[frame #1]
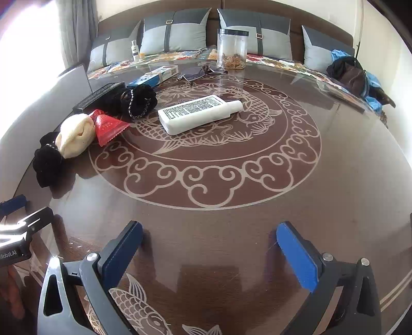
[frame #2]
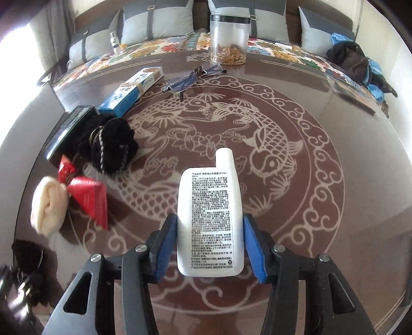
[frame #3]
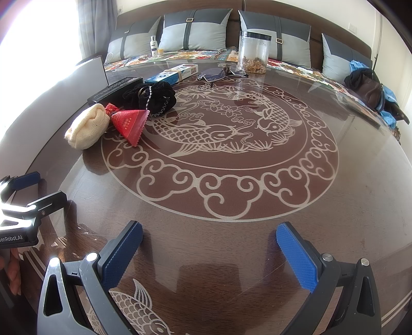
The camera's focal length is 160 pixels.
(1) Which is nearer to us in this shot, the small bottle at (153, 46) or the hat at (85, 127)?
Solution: The hat.
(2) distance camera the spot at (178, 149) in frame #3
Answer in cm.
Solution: 16.5 cm.
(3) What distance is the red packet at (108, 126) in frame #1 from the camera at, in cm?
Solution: 15.9 cm.
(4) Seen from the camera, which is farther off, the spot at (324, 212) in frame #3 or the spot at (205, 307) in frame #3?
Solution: The spot at (324, 212) in frame #3.
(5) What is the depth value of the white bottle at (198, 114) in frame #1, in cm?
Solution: 17.7 cm.
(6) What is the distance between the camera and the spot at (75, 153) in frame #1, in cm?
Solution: 15.0 cm.
